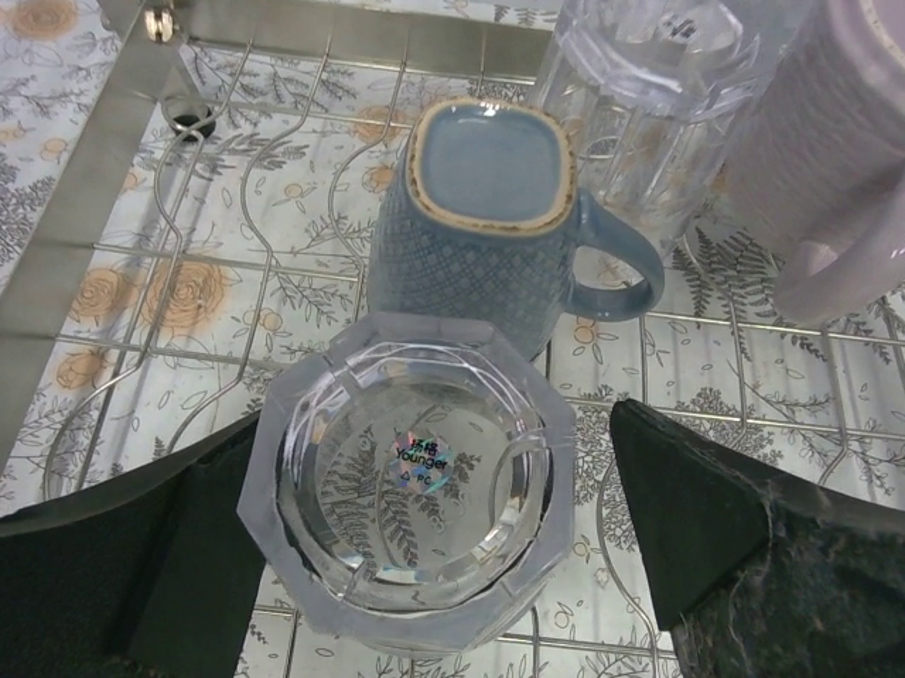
> Would it be wrong to say the pale lilac mug at (835, 170) is in the right half of the picture?
no
> Tapping the pale lilac mug at (835, 170) on its left side as the camera sees it: will that move the pale lilac mug at (835, 170) away from the grey-blue cup at (481, 228)?
yes
